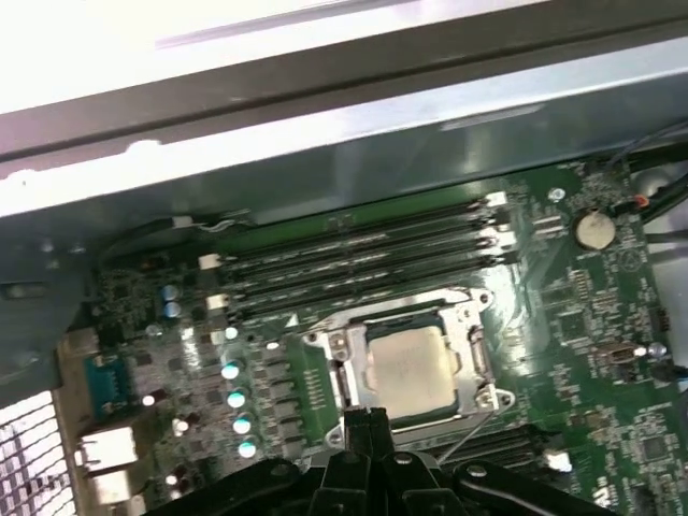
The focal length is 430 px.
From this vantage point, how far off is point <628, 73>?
Around 0.081 m.
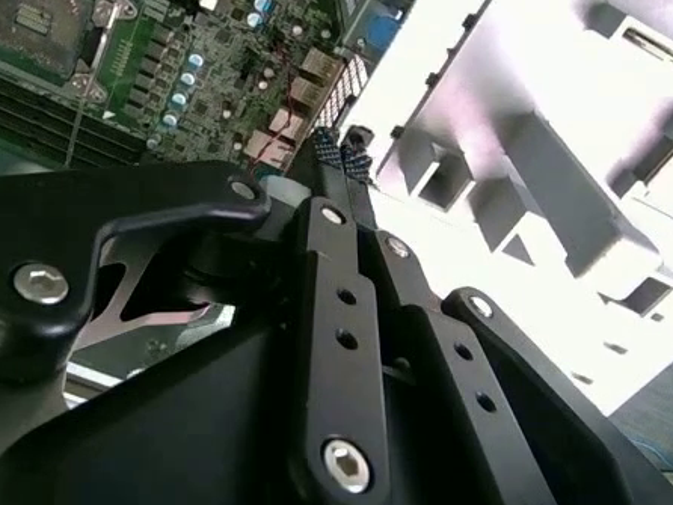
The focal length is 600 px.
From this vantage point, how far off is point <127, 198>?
Around 0.093 m.
